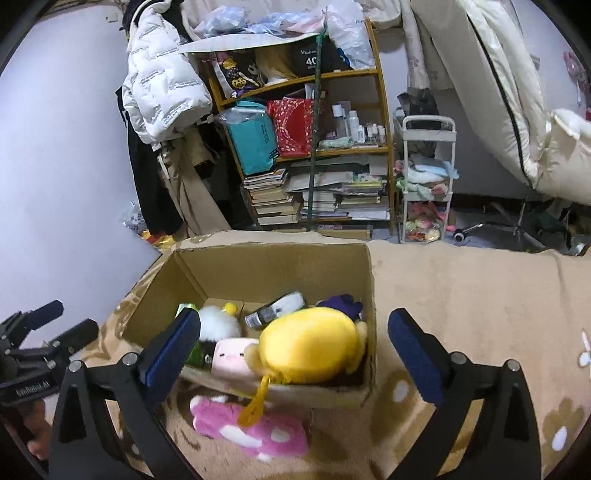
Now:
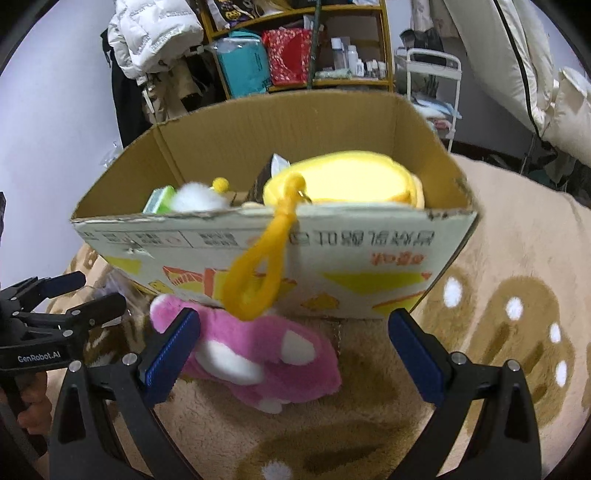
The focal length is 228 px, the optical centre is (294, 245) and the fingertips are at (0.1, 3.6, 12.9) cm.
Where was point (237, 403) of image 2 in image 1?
[244, 454]
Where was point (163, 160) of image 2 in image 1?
[185, 277]
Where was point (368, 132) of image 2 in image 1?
[338, 271]
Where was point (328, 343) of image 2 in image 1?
[301, 430]
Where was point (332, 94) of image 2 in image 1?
[313, 246]
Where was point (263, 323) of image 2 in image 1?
[260, 423]
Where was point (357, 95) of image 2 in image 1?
[332, 245]
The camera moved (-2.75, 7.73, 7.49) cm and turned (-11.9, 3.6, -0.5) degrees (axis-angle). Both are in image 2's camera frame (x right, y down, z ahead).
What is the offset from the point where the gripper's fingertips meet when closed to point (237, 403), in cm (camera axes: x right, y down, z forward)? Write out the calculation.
Match in image 1: (244, 454)
Lens distortion: too large to triangulate
Depth by eye: about 12.8 cm
Right of the camera: about -4.0 cm
Down from the camera: about 11.1 cm
From the fingertips = (right, down, depth) - fingertips = (-4.0, 11.1, 12.8) - (0.1, 3.6, 12.9) = (-4.1, 7.5, -0.1) cm
Is that point where the fingertips would close? no
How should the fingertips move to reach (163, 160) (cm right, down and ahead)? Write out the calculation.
Match in image 1: (185, 277)
Lens distortion: too large to triangulate
Depth by eye: about 20.8 cm
Right of the camera: about -14.3 cm
Down from the camera: about -9.3 cm
From the fingertips = (right, down, depth) - fingertips = (-14.3, -9.3, 20.8) - (0.1, 3.6, 12.9) = (-14.4, -12.9, 7.9) cm
Is that point where the fingertips would close? no
